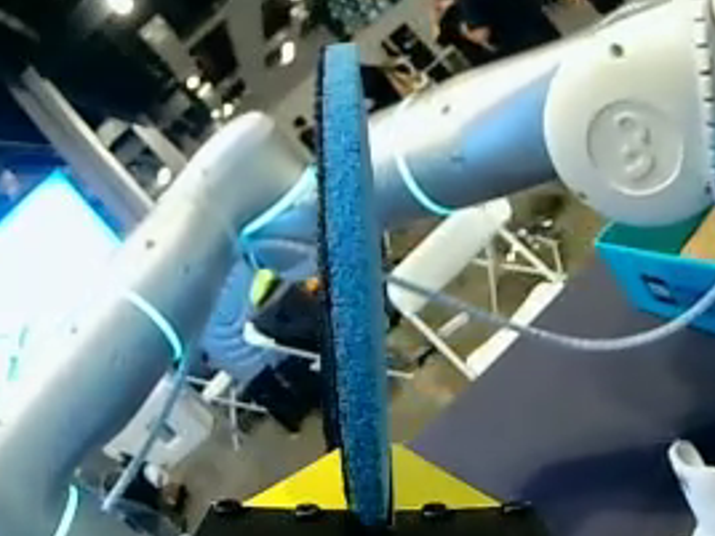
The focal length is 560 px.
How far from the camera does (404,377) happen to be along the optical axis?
3068 millimetres

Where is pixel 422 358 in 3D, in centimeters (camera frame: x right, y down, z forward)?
(36.1, 50.6, 308.8)

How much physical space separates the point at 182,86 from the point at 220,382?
4.020 m

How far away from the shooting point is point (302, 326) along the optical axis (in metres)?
2.860

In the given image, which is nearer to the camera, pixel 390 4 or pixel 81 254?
pixel 81 254

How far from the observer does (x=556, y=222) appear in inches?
123.51

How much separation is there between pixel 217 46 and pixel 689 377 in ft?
22.712

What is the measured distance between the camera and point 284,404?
11.598ft

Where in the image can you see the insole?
(353, 254)

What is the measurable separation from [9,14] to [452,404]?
5715 millimetres

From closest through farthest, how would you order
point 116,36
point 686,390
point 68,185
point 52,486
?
point 52,486, point 686,390, point 68,185, point 116,36

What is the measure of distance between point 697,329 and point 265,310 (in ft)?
7.774

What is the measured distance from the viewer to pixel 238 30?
647.9 cm

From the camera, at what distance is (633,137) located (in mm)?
240

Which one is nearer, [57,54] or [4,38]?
[4,38]

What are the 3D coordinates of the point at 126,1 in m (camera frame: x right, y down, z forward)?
(-2.693, -3.041, 5.571)

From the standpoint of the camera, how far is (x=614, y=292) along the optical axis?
2.896 ft

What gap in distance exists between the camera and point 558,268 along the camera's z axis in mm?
2696
